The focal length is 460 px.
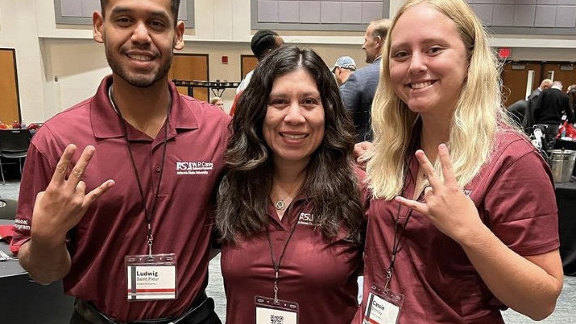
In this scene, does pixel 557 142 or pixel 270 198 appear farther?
pixel 557 142

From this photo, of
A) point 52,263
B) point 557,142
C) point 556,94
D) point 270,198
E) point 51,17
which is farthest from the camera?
point 51,17

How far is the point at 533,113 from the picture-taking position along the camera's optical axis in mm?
7277

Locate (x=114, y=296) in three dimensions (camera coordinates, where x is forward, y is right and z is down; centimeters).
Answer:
(143, -54, 42)

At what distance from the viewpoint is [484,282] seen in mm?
1190

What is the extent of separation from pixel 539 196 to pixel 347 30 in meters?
9.89

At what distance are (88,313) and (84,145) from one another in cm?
53

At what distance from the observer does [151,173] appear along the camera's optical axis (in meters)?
1.45

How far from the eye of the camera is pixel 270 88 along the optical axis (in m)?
1.57

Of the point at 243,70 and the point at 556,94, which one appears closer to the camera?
the point at 556,94

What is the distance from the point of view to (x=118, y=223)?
4.62 ft

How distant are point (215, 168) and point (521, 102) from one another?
312 inches

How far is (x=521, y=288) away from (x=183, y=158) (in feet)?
3.41

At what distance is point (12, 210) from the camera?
3.01 meters

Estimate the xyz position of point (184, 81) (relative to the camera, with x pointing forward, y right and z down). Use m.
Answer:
(10.26, -2.32, -1.81)

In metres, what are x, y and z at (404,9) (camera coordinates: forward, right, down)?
(1.29, 0.33, -0.43)

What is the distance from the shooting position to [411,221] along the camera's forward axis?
1.29m

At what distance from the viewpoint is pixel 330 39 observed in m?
10.5

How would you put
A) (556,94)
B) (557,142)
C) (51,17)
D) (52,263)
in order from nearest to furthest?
(52,263) < (557,142) < (556,94) < (51,17)

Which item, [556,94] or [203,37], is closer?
[556,94]

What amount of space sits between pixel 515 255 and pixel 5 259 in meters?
2.19

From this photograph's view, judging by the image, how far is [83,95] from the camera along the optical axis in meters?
11.1

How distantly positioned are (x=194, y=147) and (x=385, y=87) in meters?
0.66
